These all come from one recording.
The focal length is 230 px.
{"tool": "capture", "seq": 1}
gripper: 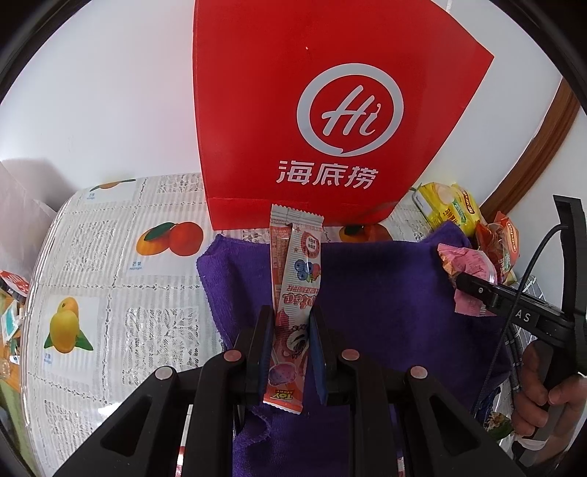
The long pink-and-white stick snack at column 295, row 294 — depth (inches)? Approximately 4.2 inches
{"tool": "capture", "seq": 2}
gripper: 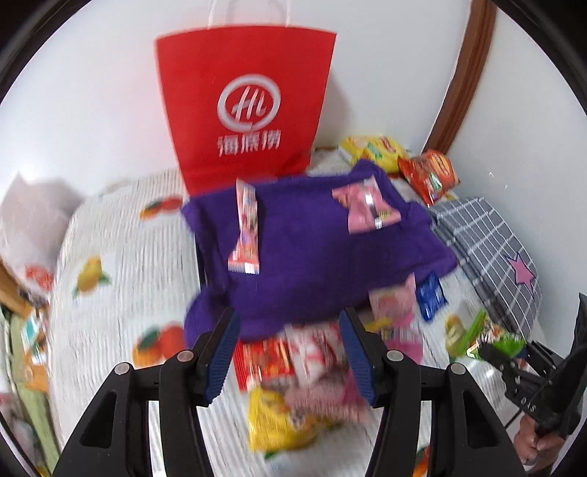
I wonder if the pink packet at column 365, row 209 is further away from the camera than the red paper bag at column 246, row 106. Yes
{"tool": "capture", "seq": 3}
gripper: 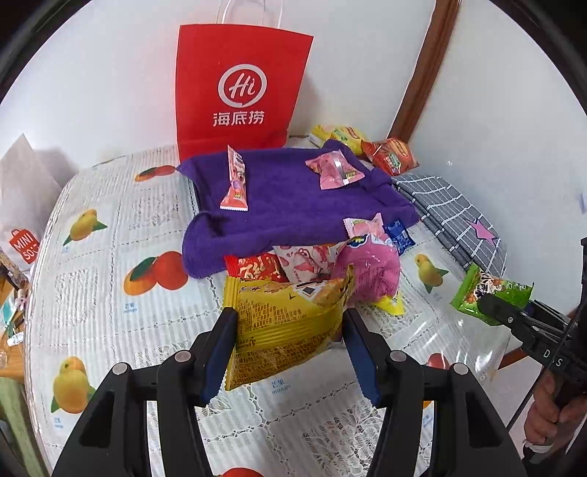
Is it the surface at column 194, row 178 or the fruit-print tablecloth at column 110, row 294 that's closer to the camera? The fruit-print tablecloth at column 110, row 294
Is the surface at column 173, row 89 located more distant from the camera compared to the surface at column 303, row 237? Yes
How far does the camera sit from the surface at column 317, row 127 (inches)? Approximately 19.5 inches
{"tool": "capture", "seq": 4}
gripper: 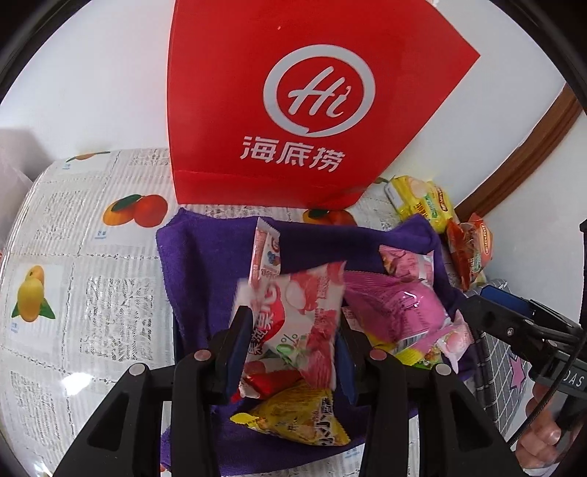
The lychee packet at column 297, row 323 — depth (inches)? Approximately 4.2 inches
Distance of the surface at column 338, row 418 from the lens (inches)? Approximately 6.3 inches
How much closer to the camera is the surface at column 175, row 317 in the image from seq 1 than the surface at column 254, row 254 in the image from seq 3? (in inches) 2.5 inches
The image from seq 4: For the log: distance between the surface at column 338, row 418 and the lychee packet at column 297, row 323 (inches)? Approximately 5.1 inches
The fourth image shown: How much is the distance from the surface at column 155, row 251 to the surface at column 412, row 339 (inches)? Approximately 9.3 inches
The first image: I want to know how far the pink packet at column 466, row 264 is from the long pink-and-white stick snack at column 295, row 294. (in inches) Approximately 7.6 inches
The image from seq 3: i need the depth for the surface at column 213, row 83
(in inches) Approximately 10.6 inches
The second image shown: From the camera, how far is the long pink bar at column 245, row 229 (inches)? Approximately 10.8 inches
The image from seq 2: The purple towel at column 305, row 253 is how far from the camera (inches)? Approximately 11.6 inches
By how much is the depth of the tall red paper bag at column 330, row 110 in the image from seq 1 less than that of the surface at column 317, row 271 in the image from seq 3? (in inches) 4.3 inches
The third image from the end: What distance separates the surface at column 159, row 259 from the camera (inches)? Approximately 10.8 inches
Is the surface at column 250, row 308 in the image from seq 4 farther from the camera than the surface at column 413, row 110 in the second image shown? No
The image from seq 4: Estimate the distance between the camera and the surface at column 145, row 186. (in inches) Approximately 8.9 inches
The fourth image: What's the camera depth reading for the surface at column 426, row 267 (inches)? Approximately 8.7 inches
